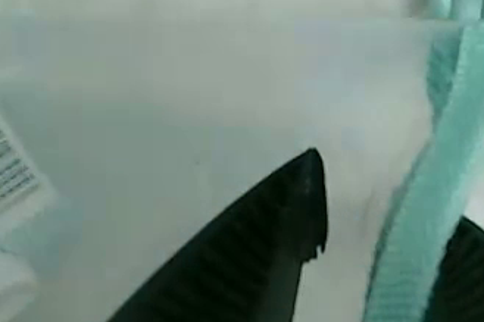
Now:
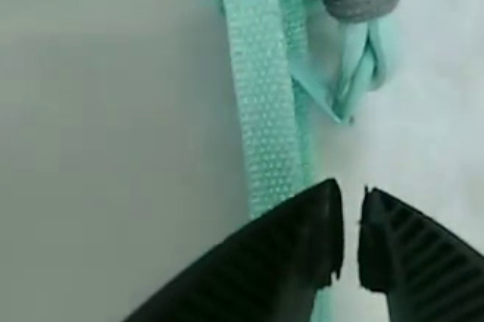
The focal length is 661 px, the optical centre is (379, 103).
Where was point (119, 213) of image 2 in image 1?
hidden
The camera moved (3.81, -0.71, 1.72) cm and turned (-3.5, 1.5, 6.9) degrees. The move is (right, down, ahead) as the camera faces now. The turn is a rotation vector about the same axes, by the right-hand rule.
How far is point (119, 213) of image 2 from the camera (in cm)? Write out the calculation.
In image 1: hidden, so can't triangulate
Depth ≈ 16.1 cm
